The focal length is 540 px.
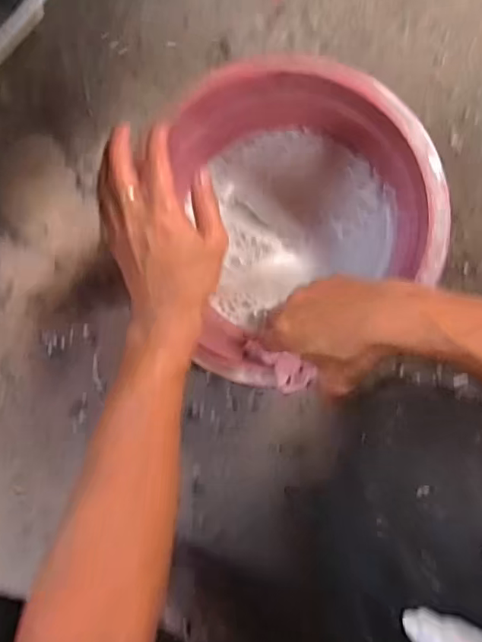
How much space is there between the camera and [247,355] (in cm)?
48.5

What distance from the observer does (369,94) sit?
42.6 cm

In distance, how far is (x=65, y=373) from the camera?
0.738 metres

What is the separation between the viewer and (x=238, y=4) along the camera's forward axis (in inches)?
25.55

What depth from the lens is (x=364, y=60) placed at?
62.9 cm

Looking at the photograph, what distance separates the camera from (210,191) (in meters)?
0.433

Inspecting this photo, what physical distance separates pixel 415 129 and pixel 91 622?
39.7cm

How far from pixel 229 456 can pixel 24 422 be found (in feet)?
0.910

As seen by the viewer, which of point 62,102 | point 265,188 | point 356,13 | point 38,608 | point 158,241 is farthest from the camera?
point 62,102

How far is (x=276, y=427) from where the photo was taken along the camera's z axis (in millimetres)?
682

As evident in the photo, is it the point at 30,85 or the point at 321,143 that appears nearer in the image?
the point at 321,143

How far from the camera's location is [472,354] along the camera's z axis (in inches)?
13.42

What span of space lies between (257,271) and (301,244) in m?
0.058

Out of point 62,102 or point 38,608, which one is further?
point 62,102

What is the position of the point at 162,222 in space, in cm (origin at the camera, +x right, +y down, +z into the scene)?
(-5.7, -7.4, 39.0)

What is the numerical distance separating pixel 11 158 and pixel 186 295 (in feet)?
1.516

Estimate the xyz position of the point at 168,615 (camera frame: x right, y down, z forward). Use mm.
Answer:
(-82, 327, 685)

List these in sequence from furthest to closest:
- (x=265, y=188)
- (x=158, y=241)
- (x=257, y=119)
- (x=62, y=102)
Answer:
1. (x=62, y=102)
2. (x=265, y=188)
3. (x=257, y=119)
4. (x=158, y=241)

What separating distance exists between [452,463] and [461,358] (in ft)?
0.239

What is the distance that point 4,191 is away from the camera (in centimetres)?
72.3

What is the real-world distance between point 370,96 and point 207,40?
0.331m

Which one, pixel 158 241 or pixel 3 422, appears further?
pixel 3 422

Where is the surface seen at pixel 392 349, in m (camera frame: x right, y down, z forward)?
(0.102, 0.017, 0.369)
